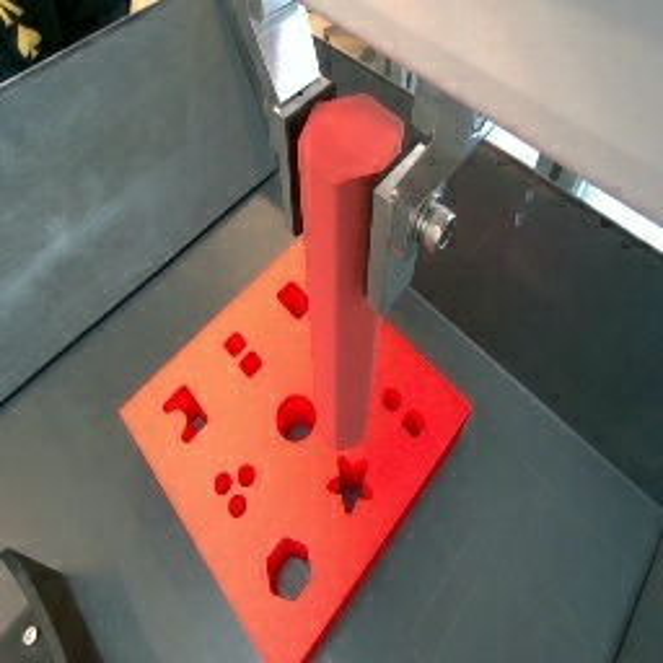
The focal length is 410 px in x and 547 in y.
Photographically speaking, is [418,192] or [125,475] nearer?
[418,192]

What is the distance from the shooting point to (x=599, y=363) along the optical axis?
342mm

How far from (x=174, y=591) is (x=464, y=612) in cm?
24.8

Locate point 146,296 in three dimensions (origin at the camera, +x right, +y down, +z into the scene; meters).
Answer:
(-0.216, -0.032, 0.489)

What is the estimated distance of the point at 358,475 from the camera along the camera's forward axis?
1.166 ft

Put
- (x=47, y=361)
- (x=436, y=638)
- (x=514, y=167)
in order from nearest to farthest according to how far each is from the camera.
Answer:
(x=514, y=167)
(x=436, y=638)
(x=47, y=361)

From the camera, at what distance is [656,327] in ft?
0.96

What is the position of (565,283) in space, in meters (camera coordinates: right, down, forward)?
(0.197, -0.029, 0.326)

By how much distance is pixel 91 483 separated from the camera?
15.42 inches

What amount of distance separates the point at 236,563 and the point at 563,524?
0.947ft

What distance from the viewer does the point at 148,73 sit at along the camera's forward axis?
494 mm

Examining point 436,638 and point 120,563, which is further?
point 120,563

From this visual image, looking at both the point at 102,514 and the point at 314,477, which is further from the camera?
the point at 102,514

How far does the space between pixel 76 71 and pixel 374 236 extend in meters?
0.49

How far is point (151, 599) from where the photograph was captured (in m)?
0.35

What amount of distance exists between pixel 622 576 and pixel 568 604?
54 millimetres

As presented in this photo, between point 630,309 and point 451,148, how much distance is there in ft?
0.90

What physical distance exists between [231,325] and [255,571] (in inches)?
7.02

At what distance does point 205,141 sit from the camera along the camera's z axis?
53.0cm

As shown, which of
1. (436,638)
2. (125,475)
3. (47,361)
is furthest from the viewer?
(47,361)

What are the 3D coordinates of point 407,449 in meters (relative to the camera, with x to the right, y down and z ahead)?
(0.072, 0.076, 0.347)

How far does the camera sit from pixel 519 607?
33.6 cm

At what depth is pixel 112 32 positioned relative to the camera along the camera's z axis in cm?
47.2
